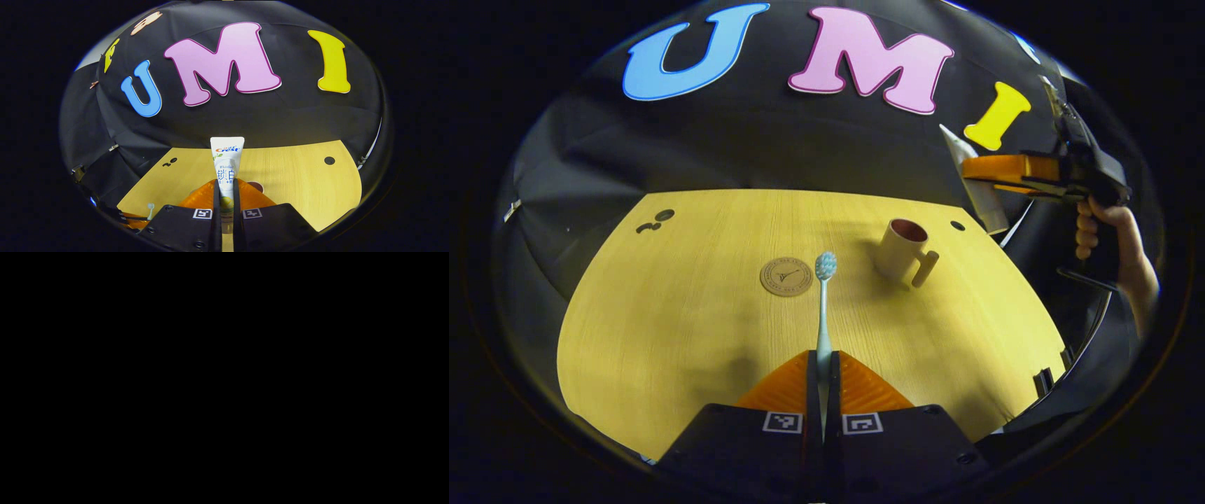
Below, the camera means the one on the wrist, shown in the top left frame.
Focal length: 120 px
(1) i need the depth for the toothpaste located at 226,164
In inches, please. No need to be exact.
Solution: 5 inches
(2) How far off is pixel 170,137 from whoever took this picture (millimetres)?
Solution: 644 millimetres
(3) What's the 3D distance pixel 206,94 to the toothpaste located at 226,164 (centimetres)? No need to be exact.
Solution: 31 centimetres
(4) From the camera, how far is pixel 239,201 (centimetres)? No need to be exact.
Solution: 8 centimetres
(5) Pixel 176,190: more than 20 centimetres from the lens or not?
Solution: yes
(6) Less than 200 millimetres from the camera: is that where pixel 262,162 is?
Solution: no
